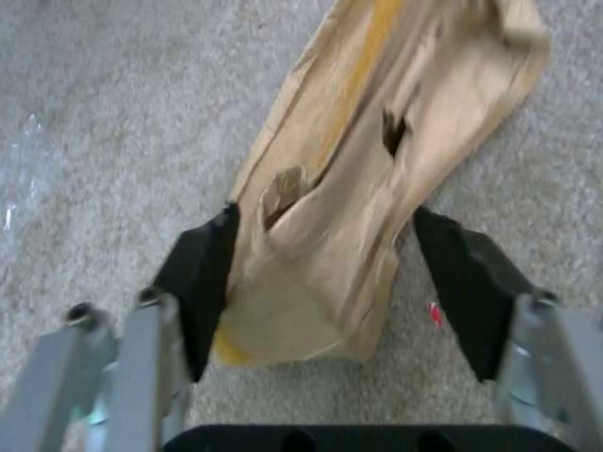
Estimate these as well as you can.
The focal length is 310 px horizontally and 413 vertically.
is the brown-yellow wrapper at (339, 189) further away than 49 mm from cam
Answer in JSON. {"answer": true}
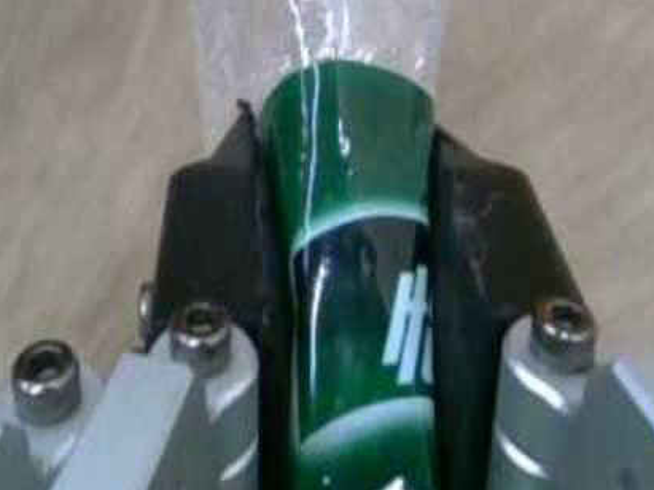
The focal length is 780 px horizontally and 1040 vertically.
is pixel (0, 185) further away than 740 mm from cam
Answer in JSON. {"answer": false}
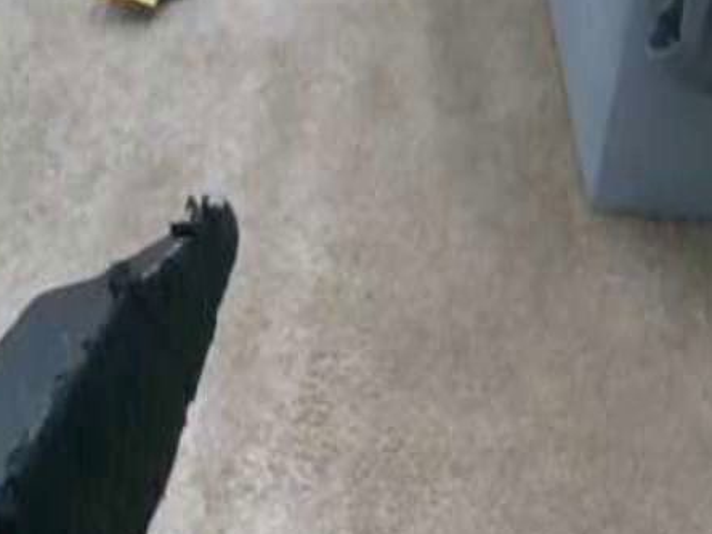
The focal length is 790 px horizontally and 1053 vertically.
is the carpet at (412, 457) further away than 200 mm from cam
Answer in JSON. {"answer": true}
